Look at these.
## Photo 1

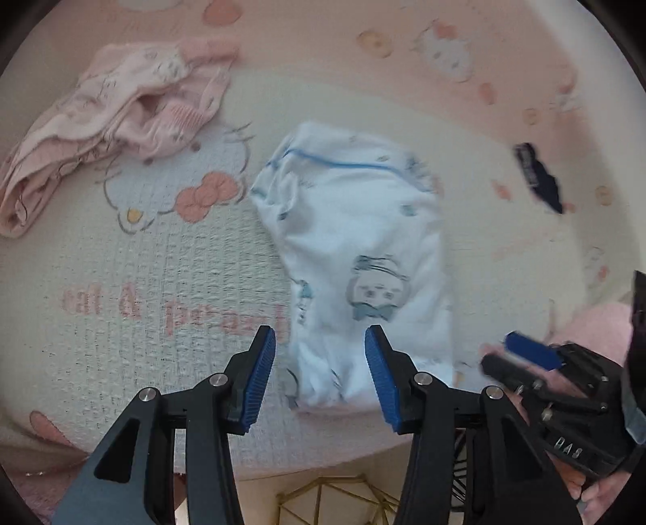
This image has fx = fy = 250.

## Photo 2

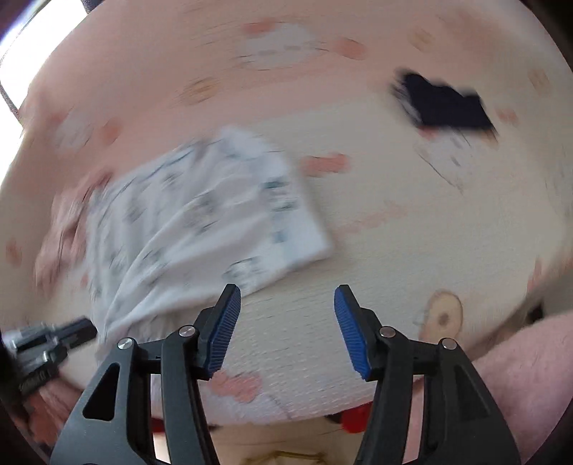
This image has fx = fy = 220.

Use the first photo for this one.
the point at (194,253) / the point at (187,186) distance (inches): 2.2
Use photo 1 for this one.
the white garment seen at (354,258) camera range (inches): 5.9
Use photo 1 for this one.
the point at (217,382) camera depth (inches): 2.8
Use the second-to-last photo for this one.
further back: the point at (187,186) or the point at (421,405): point at (187,186)
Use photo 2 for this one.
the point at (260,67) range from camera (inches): 14.4
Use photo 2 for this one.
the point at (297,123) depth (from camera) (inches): 12.8
